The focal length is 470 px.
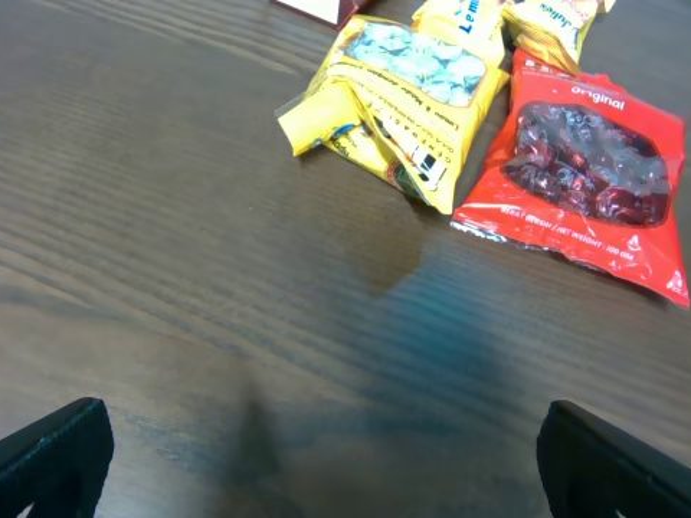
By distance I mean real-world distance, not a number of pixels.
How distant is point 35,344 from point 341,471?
132 millimetres

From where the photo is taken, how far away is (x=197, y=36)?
0.970 feet

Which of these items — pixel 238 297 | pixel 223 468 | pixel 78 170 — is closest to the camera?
pixel 223 468

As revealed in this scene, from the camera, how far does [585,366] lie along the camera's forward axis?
0.707 feet

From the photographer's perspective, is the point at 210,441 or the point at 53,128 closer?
the point at 210,441

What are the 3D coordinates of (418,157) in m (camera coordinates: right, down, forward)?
(0.033, -0.047, 0.219)

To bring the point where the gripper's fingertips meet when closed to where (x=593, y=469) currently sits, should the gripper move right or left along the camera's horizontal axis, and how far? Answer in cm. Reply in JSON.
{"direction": "right", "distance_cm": 4.7}

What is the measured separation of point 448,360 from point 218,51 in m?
0.232

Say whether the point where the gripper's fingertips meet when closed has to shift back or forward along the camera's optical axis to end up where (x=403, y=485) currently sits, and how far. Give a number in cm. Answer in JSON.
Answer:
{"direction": "forward", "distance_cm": 8.2}

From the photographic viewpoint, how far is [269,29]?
0.310 m

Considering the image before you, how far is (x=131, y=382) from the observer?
0.592ft

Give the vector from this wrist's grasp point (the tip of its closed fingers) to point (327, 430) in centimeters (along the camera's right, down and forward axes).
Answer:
(-0.1, 3.4, 8.8)

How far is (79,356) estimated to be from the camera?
182 millimetres

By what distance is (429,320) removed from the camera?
215mm

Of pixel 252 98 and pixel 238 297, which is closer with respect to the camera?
pixel 238 297

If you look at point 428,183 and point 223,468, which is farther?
point 428,183

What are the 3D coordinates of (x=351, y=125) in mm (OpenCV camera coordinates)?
(3, -67, 237)

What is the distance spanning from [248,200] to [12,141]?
127 millimetres

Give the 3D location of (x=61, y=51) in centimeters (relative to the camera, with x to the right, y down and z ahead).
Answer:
(-17.2, -12.6, 27.1)

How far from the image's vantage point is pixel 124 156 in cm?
23.7

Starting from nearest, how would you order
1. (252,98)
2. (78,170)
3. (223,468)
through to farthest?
(223,468) < (78,170) < (252,98)

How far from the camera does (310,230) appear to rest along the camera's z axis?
230 mm

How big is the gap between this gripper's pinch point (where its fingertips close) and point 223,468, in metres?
0.095

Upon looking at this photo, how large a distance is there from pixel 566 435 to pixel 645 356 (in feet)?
0.551

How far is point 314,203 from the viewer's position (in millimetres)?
240

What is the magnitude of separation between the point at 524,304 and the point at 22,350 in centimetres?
22.1

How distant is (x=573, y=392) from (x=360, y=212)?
0.419 ft
